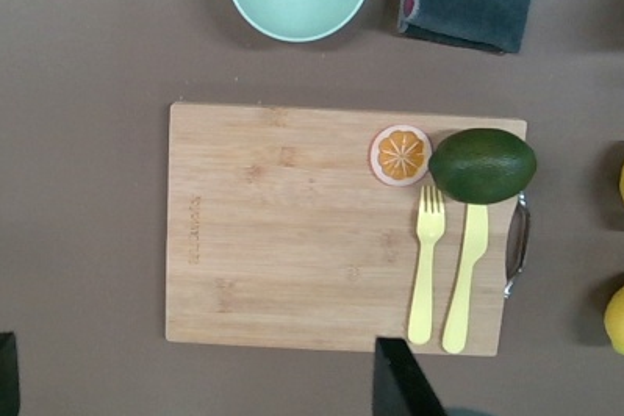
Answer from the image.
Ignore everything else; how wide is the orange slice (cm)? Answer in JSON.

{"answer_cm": 5.4}

